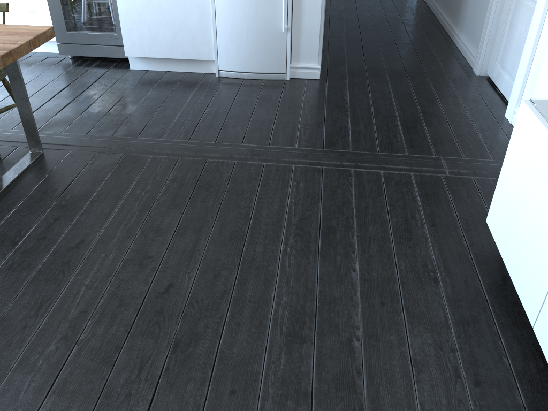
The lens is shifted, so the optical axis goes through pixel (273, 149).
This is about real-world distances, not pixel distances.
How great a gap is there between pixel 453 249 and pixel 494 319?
0.40 meters

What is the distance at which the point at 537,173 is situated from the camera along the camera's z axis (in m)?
1.69

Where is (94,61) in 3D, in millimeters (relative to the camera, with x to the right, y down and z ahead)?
(-1648, -808, 4326)

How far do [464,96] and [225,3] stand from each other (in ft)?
6.61

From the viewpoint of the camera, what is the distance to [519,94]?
318 cm

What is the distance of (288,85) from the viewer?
3865 mm

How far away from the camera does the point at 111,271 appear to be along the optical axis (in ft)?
6.70

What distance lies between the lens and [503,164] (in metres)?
2.01

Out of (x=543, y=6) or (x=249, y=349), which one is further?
(x=543, y=6)

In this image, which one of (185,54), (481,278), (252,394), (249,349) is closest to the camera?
(252,394)

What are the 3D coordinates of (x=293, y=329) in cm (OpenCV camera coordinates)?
(7, 68, 179)

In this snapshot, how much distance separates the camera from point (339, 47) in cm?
471

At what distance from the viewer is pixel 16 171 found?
2.70m

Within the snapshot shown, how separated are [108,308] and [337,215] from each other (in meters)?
1.14

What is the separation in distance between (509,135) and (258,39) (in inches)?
78.0

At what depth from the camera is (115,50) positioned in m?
4.20

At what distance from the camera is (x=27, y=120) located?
278 cm

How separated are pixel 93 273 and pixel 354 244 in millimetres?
1170

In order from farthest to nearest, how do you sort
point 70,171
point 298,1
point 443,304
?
point 298,1 → point 70,171 → point 443,304

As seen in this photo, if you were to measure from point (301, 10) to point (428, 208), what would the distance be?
1.99m

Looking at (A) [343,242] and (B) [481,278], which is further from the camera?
(A) [343,242]

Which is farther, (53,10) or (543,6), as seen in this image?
(53,10)

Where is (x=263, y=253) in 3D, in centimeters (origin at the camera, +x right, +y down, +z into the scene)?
(-5, 48, 214)
